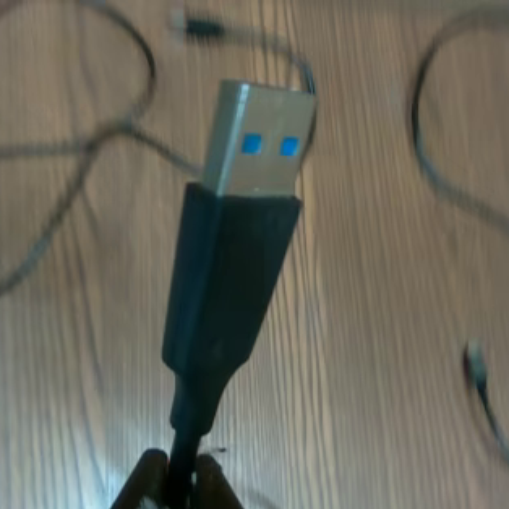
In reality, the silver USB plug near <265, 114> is 1.4 centimeters wide.
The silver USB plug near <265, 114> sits 7.4 centimeters from the camera.
